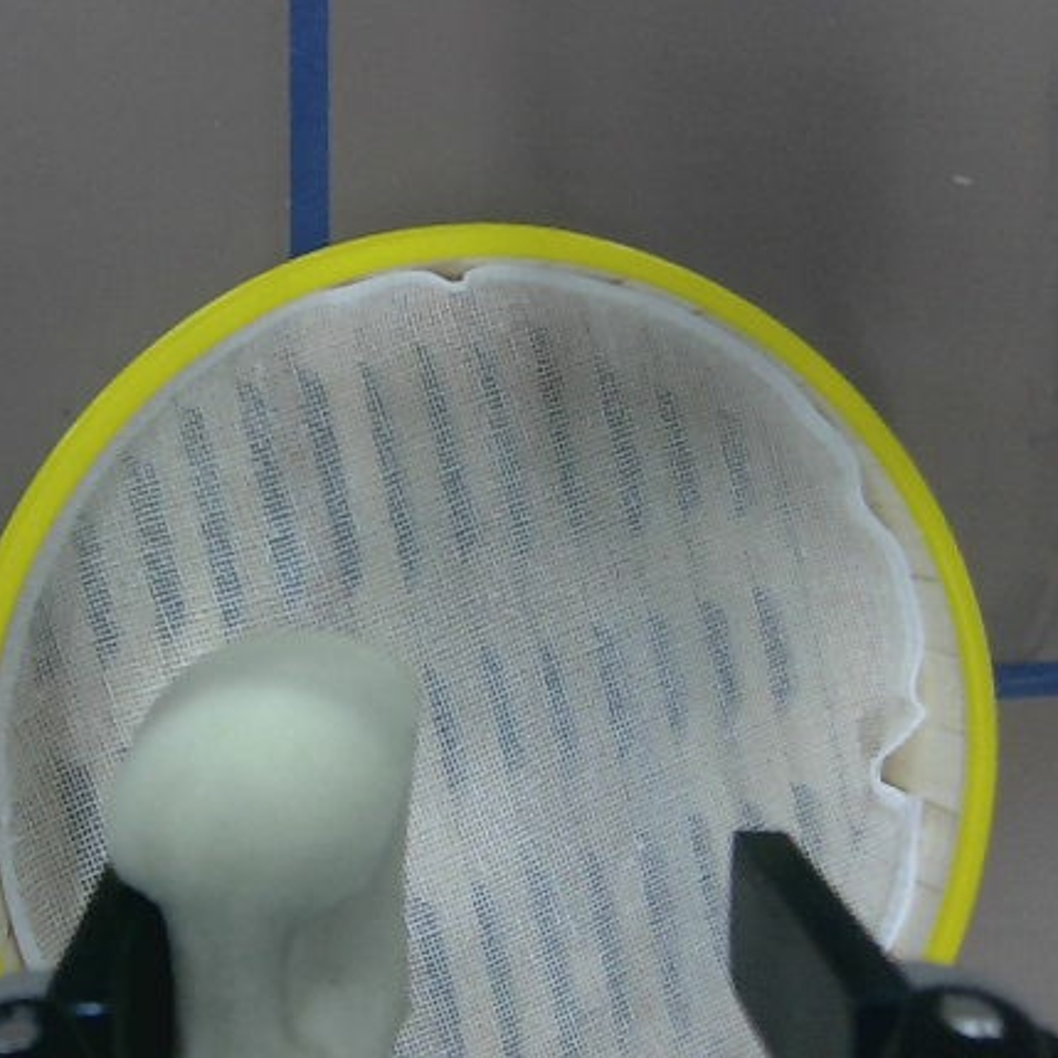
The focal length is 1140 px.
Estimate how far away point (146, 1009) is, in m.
0.13
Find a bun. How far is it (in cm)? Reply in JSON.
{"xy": [274, 822], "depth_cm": 16.2}
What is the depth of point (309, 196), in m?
0.28
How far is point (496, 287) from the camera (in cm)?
25.6
